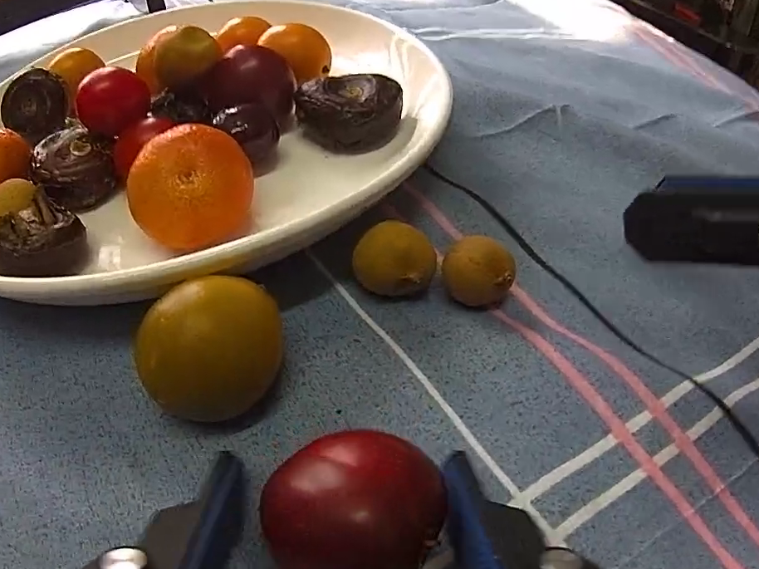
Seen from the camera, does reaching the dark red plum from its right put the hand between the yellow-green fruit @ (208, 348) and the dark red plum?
no
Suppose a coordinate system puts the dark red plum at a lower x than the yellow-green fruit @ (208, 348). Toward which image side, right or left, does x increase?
left
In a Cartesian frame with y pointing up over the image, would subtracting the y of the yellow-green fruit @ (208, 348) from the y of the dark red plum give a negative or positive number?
negative
